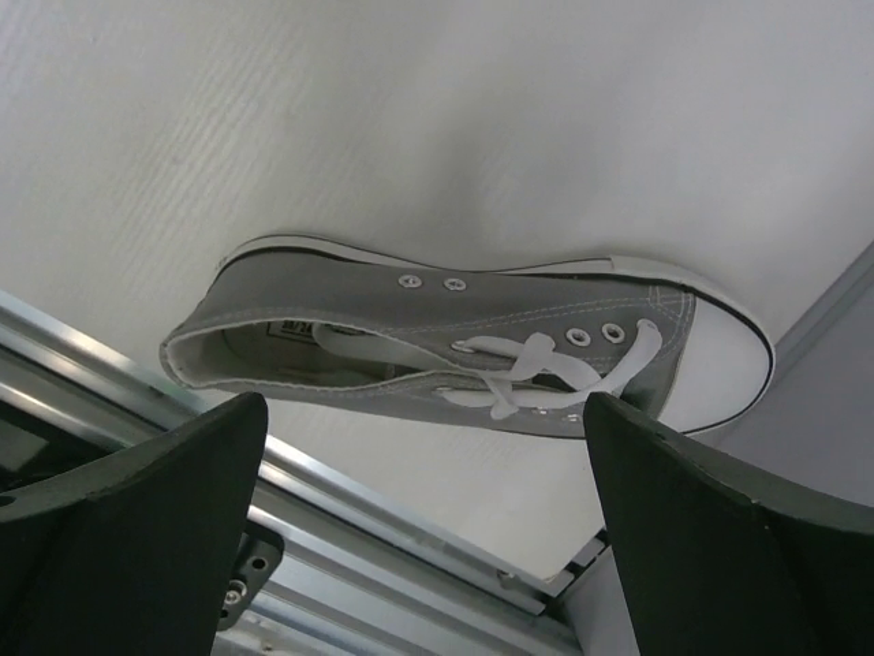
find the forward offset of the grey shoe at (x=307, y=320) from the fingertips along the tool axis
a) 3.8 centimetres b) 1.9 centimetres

a

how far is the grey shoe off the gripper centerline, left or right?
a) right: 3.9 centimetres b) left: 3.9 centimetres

b

